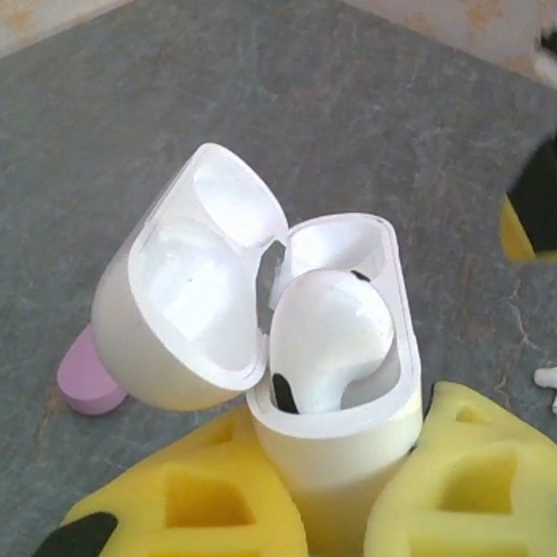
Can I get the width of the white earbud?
1.4 centimetres
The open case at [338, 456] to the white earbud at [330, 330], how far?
1.4 centimetres
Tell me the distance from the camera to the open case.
6.8 centimetres
